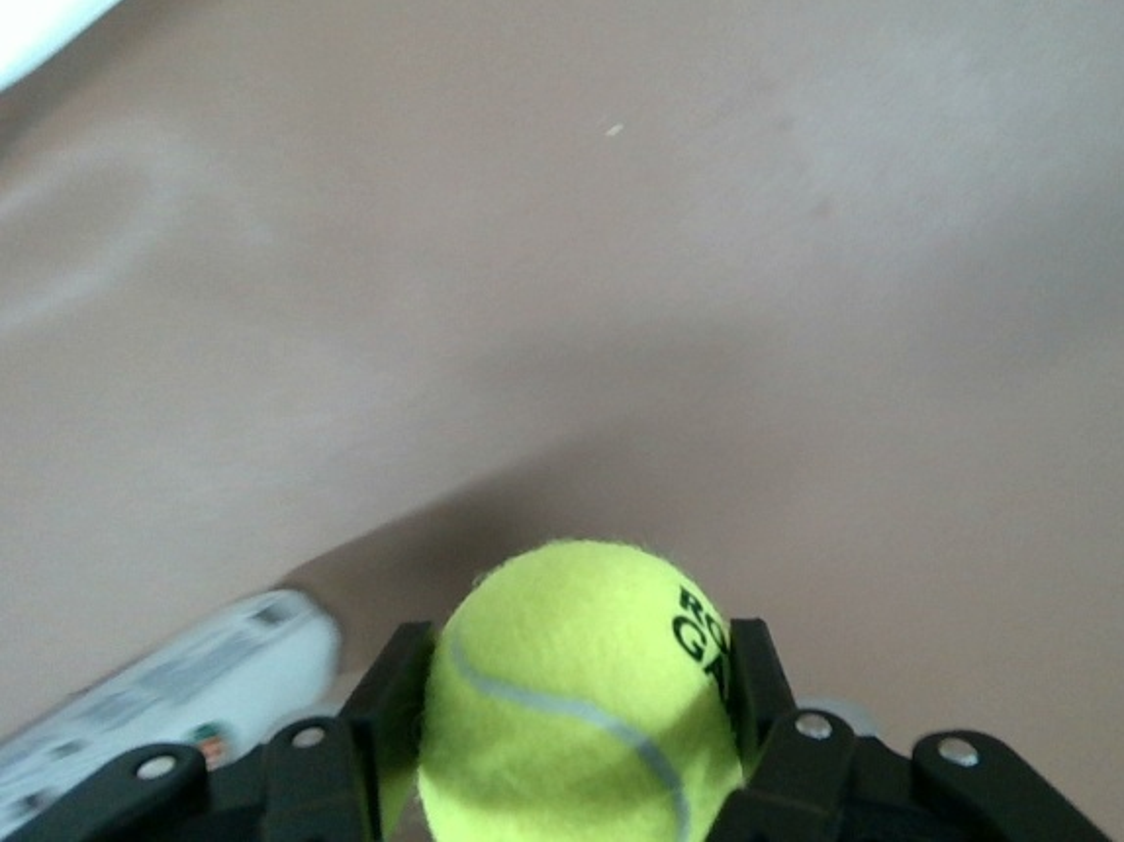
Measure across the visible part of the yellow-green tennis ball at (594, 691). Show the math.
Actual size ≈ 5.3 cm
Endpoints: (427, 691), (725, 691)
Size in pixels = 725 − 427 = 298 px
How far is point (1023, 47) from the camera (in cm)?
36.4
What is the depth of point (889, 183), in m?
0.379
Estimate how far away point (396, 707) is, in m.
0.129
